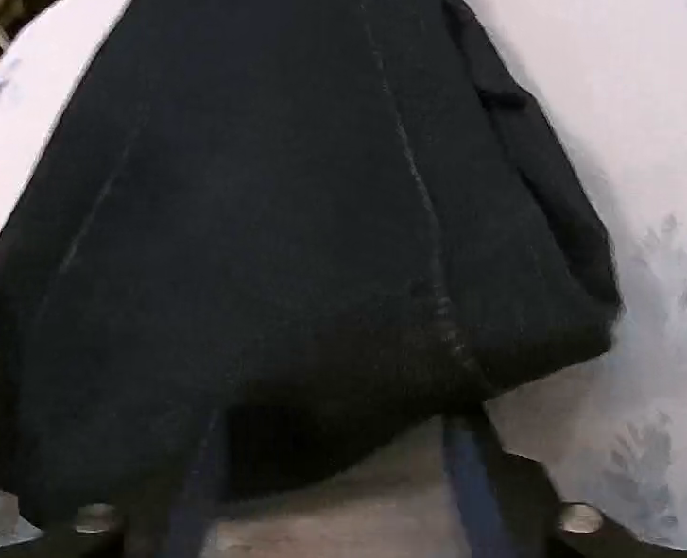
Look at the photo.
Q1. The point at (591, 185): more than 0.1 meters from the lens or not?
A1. yes

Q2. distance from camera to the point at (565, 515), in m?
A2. approximately 0.082 meters

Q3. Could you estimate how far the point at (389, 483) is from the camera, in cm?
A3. approximately 14.7 centimeters

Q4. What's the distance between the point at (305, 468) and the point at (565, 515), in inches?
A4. approximately 3.1 inches

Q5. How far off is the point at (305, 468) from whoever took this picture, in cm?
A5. approximately 14.6 centimeters

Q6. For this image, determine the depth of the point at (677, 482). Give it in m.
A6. approximately 0.122 meters

